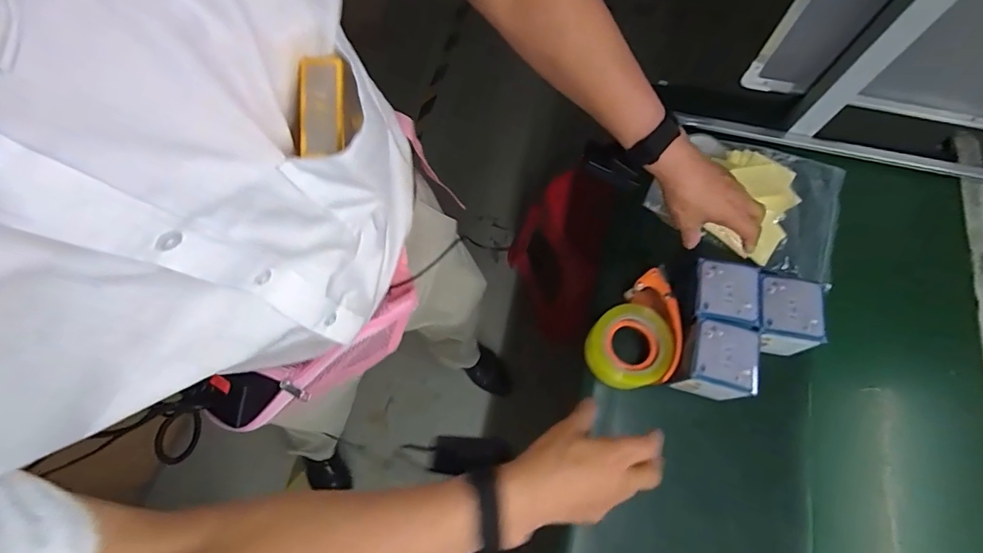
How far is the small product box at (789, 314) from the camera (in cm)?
60.7
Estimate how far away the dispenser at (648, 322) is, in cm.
61.1
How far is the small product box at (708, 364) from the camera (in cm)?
58.5
